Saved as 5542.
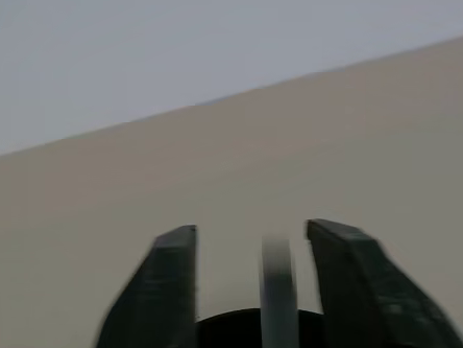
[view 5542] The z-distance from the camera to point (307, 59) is 55 cm.
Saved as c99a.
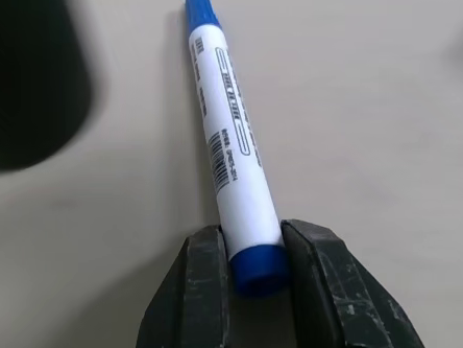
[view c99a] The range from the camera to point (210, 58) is 13 cm.
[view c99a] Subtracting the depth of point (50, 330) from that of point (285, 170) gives 3 cm.
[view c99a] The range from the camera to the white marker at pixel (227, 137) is 11 cm.
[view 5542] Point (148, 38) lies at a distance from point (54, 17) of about 10 cm.
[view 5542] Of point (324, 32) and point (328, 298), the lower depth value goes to point (328, 298).
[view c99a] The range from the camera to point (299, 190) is 12 cm.
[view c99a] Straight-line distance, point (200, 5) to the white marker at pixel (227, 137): 7 cm.
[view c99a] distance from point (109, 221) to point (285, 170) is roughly 5 cm
